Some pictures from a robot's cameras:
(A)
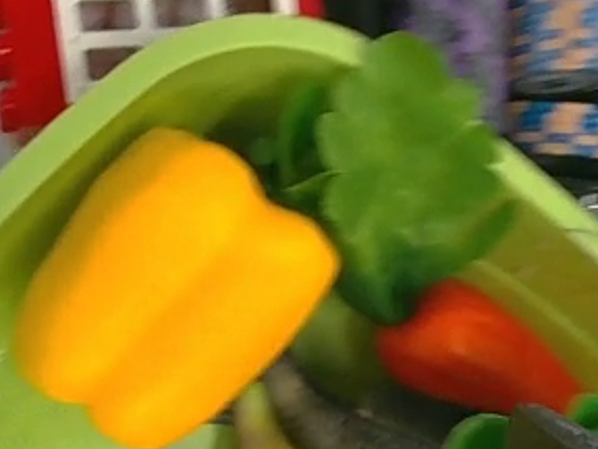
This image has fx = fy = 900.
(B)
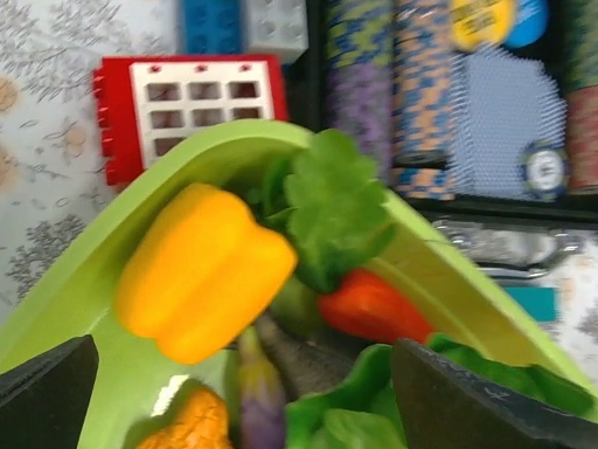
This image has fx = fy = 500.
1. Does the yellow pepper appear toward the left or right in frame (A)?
left
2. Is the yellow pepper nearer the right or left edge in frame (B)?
left
